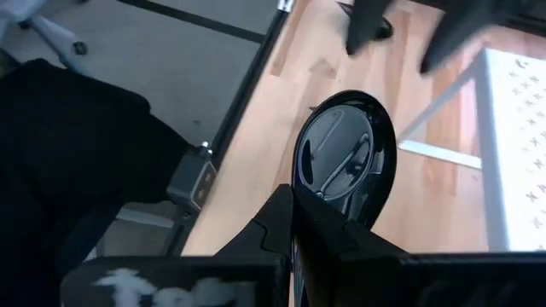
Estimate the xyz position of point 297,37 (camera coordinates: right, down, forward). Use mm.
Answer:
(37, -169, 410)

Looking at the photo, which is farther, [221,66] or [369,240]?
[221,66]

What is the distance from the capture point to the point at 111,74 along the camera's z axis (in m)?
1.320

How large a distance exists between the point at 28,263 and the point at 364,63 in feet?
2.106

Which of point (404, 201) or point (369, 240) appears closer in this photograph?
point (369, 240)

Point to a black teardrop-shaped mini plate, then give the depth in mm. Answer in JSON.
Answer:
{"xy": [346, 153], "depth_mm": 130}

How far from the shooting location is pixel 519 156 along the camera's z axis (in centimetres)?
17.4

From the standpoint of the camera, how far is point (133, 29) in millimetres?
1449

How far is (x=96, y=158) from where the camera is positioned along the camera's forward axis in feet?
1.644

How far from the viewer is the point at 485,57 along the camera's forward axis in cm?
21.1

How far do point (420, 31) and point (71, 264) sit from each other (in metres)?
0.782

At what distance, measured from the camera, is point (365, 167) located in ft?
0.435

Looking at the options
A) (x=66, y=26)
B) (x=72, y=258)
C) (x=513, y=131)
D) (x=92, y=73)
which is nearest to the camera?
(x=513, y=131)

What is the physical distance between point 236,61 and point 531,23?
3.775ft

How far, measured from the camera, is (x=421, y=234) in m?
0.300

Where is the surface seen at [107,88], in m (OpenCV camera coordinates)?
(-0.358, -0.138, 0.600)

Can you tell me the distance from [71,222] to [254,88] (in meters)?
0.465

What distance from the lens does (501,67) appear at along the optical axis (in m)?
0.205
